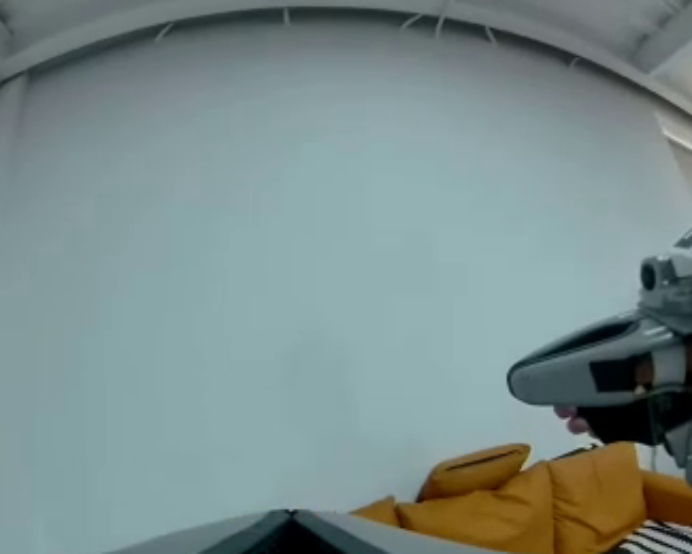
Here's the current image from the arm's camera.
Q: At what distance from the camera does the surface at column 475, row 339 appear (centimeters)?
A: roughly 93 cm
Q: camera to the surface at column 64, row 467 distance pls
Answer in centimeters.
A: roughly 60 cm
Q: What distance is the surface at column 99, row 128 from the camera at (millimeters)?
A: roughly 716 mm
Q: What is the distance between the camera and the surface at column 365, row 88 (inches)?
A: roughly 36 in
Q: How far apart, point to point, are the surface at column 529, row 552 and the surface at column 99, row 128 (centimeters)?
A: roughly 172 cm
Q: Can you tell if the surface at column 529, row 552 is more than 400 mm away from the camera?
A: yes
